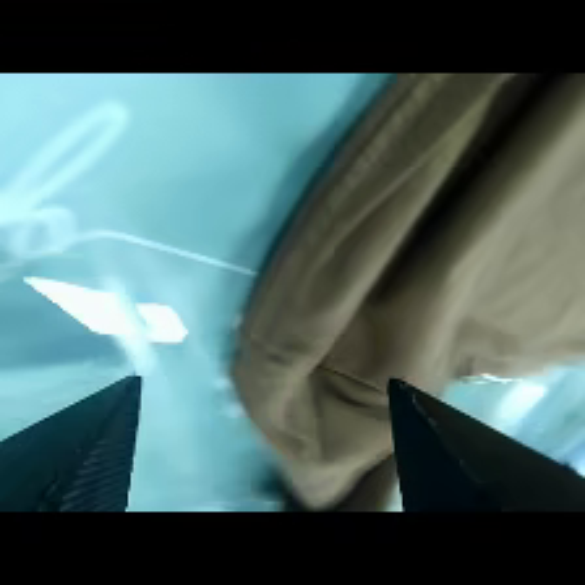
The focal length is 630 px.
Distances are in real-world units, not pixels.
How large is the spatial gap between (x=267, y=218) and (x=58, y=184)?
6.3 cm

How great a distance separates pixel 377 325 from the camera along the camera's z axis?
8.94 inches

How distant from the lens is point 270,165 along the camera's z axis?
0.167 meters

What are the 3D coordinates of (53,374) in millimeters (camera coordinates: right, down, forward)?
(-58, 19, 168)

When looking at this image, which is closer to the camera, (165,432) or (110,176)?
(110,176)

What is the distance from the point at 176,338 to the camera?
0.616ft

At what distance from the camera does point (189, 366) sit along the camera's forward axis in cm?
20.1

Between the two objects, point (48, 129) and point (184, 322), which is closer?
point (48, 129)

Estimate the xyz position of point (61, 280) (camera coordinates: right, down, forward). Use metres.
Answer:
(-0.050, -0.005, 0.149)

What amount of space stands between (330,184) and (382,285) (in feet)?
0.184

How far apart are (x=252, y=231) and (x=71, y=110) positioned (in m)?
0.067

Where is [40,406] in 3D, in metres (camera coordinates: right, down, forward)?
(-0.064, 0.029, 0.173)

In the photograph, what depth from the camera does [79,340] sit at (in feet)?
0.541

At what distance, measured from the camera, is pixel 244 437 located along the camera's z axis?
10.08 inches

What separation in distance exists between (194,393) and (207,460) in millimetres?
49

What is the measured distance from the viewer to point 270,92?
5.90 inches

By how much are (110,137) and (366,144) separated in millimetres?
77

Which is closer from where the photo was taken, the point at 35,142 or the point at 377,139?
the point at 35,142

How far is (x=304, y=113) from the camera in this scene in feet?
0.536

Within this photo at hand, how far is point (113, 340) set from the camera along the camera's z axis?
17.2cm

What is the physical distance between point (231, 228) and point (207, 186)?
0.019 meters
